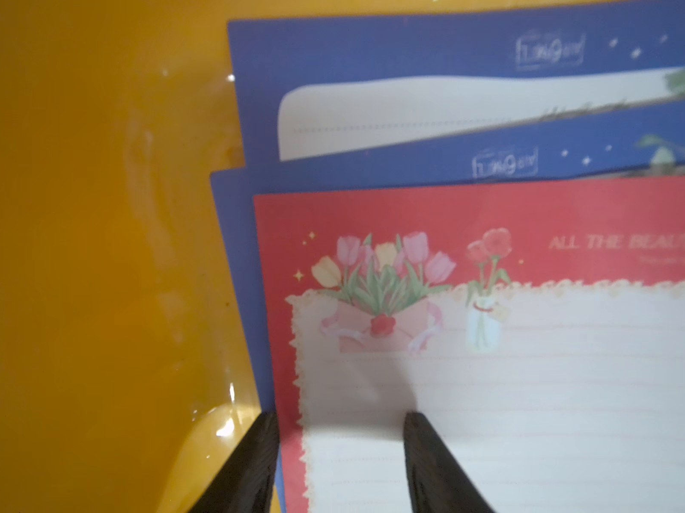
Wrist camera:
The camera is separated from the spot at pixel x=651, y=40 by 67 mm.
Looking through the camera, the spot at pixel x=293, y=302 is about 83 mm away.
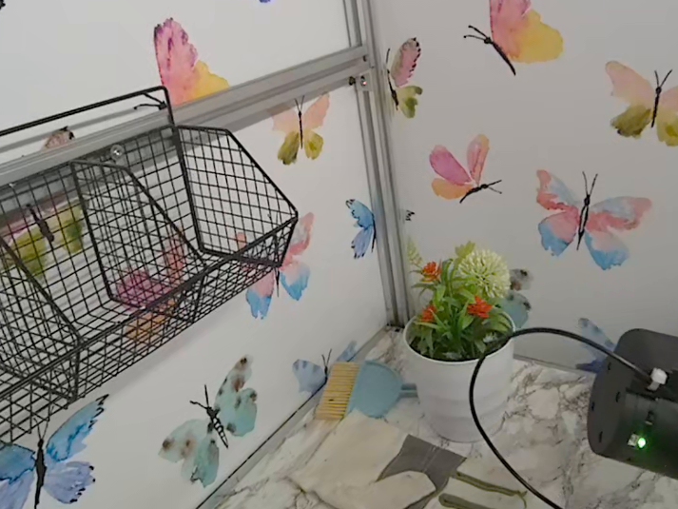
The camera is separated from the spot at pixel x=483, y=13 by 779 mm.
Looking through the camera, the spot at pixel x=349, y=285 is about 949 mm away.
